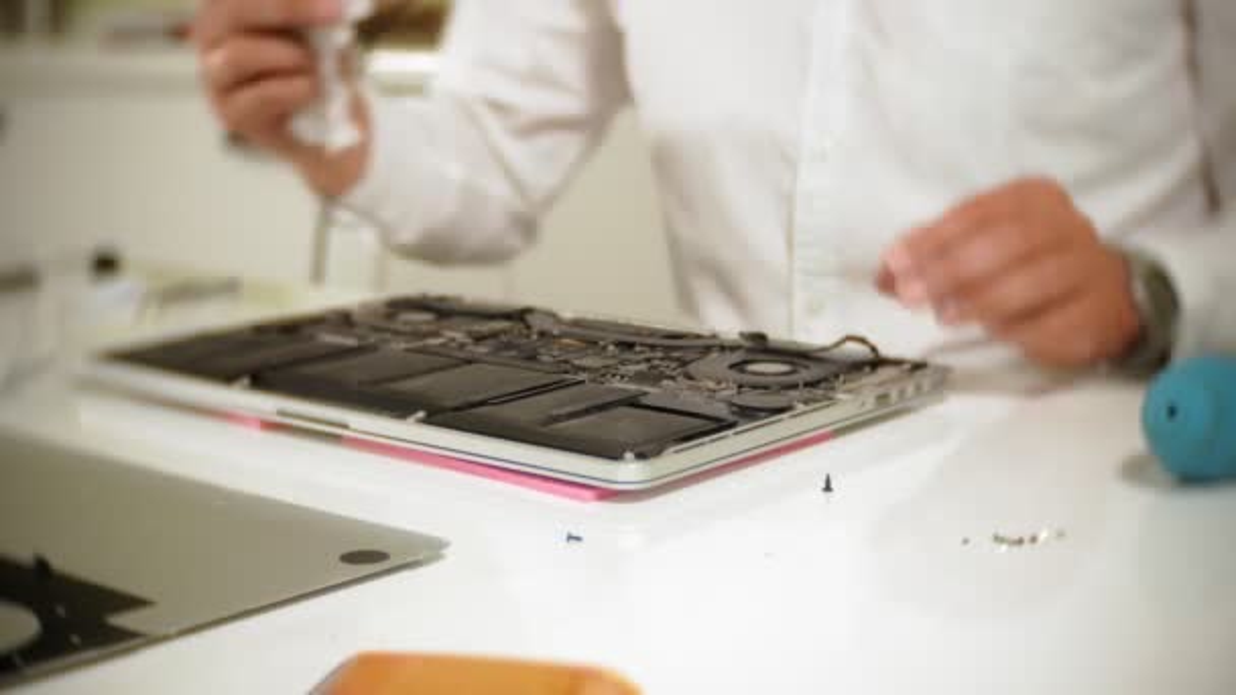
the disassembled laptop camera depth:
1.035 m
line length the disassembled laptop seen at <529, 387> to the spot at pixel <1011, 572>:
0.264 m
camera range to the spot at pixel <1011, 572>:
0.882 m
